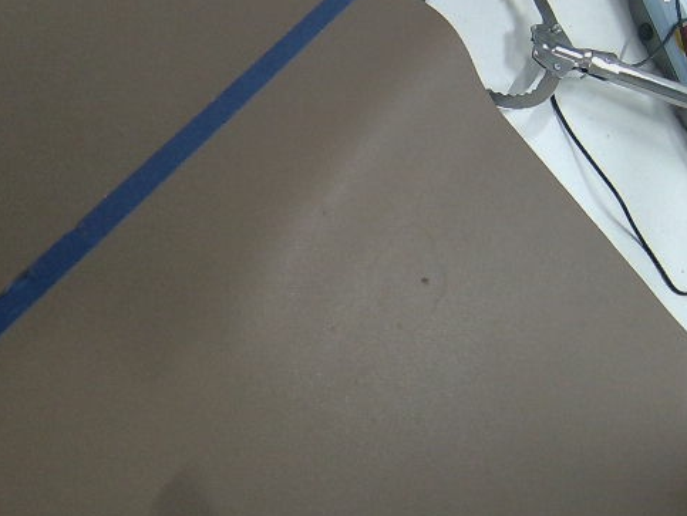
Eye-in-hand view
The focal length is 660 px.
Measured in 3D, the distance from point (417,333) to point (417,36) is 15.5 cm.
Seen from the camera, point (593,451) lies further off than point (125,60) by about 8.8 cm.
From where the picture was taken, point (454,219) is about 33.1 cm away.
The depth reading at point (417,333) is 30.2 cm.
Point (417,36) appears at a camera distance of 34.5 cm.
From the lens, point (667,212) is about 62.4 cm away.
